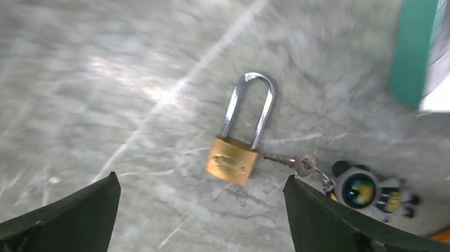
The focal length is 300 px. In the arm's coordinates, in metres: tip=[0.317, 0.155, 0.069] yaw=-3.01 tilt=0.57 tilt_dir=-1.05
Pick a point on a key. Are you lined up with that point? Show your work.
Key: pixel (297, 164)
Spot straight below the gripper: (223, 148)
Error right in the picture ≈ 0.048 m
Error up in the picture ≈ -0.011 m
Picture right, in the arm's axes = (cos(yaw), sin(yaw)) = (cos(-3.01), sin(-3.01)) = (-0.991, -0.131)
Picture up, in the arm's axes = (-sin(yaw), cos(yaw)) = (0.131, -0.991)
Move = error right × picture right + error up × picture up = 0.048 × (-0.991, -0.131) + (-0.011) × (0.131, -0.991) = (-0.049, 0.005) m
Goal = tip + move = (0.317, 0.155) + (-0.049, 0.005) = (0.268, 0.160) m
Length of the move = √((-0.049)² + 0.005²) = 0.049 m
Lined up (within 0.02 m)? 0.049 ≥ 0.02, so no
